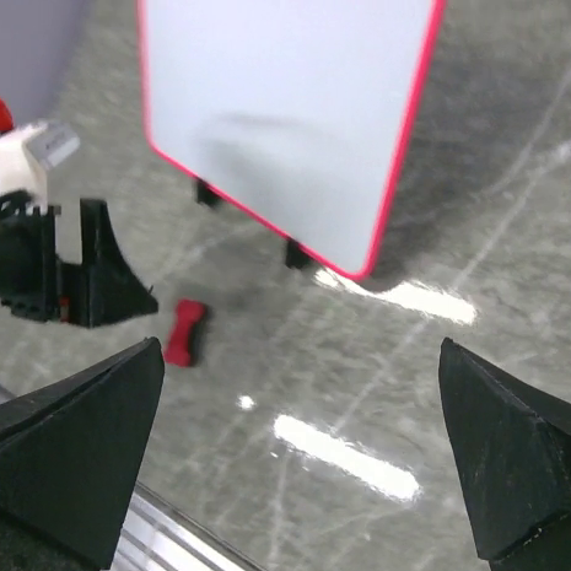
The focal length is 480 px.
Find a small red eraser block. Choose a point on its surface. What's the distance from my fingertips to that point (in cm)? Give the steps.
Where the fingertips would meet: pixel (298, 352), depth ≈ 14.9 cm
Small red eraser block: pixel (189, 312), depth ≈ 51.7 cm
Ahead = object depth − fingertip depth = 51.7 − 14.9 = 36.8 cm
Right of the fingertips ≈ -12.9 cm
Down from the fingertips ≈ 0.3 cm
Straight-line distance = √(ahead² + right² + down²) = √(36.8² + (-12.9)² + 0.3²) = 39.0 cm
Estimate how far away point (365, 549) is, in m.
0.407
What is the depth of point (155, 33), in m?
0.500
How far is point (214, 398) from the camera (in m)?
0.506
